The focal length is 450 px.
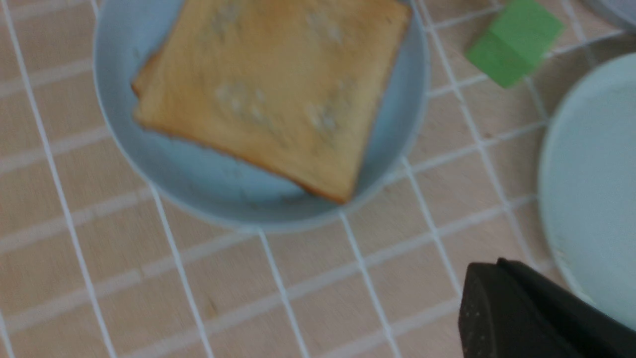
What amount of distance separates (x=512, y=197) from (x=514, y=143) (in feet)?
0.112

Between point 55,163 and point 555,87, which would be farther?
point 555,87

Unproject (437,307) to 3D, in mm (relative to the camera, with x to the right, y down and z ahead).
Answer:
(68, 71, 260)

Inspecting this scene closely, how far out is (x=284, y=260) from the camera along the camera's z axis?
25.9 centimetres

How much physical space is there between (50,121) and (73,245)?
0.243 feet

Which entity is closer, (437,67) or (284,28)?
(284,28)

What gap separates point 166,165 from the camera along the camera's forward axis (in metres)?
0.249

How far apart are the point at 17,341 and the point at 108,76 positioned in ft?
0.502

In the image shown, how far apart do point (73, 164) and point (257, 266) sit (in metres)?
0.121

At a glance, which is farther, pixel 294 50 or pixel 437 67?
pixel 437 67

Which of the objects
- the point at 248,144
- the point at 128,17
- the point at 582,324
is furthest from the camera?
the point at 128,17

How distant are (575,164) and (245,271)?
0.688 ft

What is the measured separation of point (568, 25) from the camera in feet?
0.980

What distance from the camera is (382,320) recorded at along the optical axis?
0.257 meters

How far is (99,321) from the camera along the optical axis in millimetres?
247

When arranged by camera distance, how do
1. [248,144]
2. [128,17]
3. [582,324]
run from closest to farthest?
1. [582,324]
2. [248,144]
3. [128,17]

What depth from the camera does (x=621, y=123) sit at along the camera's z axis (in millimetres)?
285

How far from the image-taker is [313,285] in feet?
0.846

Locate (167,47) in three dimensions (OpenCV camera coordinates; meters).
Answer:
(-0.082, -0.073, 0.241)

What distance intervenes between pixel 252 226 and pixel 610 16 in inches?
10.53

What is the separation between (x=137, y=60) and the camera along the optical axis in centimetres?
26.6

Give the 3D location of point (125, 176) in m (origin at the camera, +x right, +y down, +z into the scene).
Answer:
(-0.113, -0.005, 0.260)

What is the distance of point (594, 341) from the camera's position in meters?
0.080
